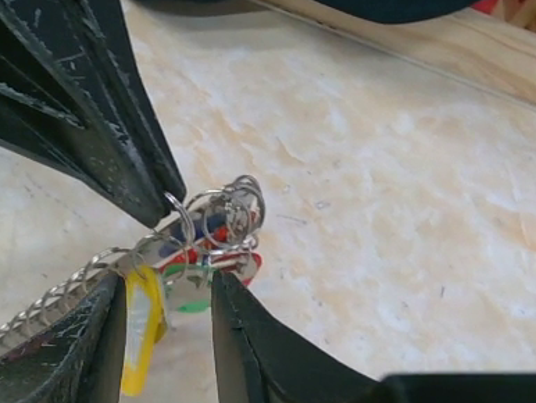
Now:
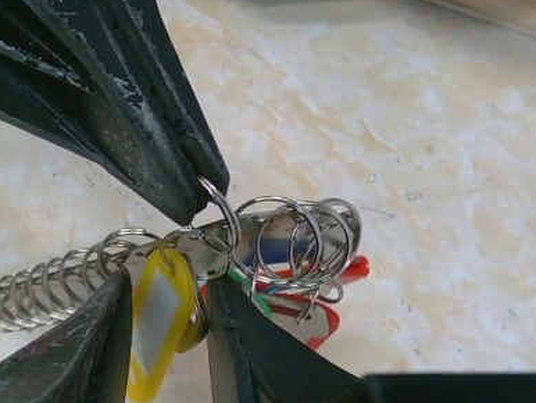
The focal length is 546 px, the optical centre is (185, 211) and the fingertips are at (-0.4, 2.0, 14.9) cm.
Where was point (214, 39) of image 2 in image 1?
[145, 61]
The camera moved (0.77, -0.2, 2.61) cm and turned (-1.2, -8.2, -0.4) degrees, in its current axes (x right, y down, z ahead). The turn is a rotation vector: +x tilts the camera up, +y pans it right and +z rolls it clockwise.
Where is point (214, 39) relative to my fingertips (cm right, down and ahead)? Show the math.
In image 1: (145, 61)
Lens distortion: small, but there's too little parallax to triangulate reliably
Depth: about 35.1 cm
Right of the camera = (x - centre x) * depth / focal length = (214 - 185) * 35.1 / 546 = 1.9 cm
Down from the camera = (y - centre y) * depth / focal length = (39 - 211) * 35.1 / 546 = -11.1 cm
Offset = (right, down, depth) - fingertips = (1.9, -11.1, 35.1) - (-0.4, 2.0, 14.9) = (2.3, -13.1, 20.2) cm
Between the fingers? no
